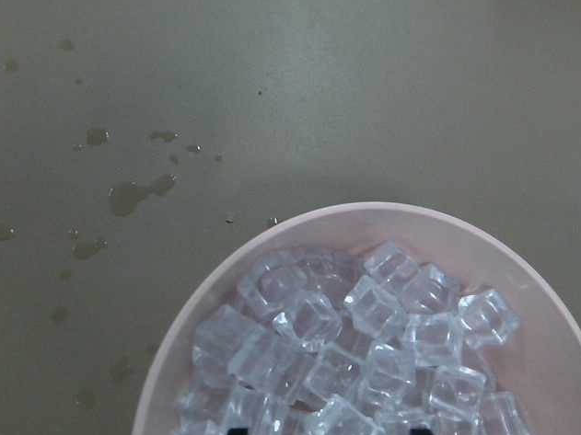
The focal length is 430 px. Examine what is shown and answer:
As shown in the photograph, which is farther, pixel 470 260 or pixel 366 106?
pixel 366 106

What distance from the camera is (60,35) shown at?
0.941 feet

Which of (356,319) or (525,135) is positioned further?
(525,135)

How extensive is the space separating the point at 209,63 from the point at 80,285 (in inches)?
6.69

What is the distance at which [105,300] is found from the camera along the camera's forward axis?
0.252 meters

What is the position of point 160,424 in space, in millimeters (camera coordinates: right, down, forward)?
(-51, 81, 168)

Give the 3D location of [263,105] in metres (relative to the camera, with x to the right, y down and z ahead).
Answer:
(-0.019, -0.079, 0.300)

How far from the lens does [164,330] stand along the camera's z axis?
254 millimetres

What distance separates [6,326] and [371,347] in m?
0.202

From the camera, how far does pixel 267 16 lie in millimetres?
317

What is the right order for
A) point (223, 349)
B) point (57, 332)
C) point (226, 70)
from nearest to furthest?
point (223, 349)
point (57, 332)
point (226, 70)

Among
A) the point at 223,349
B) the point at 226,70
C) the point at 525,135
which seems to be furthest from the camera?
the point at 525,135

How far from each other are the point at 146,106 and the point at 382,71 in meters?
0.174

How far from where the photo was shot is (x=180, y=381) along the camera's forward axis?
18.5 cm

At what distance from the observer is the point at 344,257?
219 millimetres

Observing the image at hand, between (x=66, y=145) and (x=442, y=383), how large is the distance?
0.846 ft

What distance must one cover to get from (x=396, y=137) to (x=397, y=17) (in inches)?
4.12

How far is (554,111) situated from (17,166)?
1.287ft

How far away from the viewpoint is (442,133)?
0.318 metres

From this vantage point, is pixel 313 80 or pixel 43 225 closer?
pixel 43 225

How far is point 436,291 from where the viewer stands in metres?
0.218

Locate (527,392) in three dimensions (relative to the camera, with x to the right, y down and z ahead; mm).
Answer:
(120, 89, 216)

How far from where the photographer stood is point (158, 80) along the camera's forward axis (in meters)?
0.291
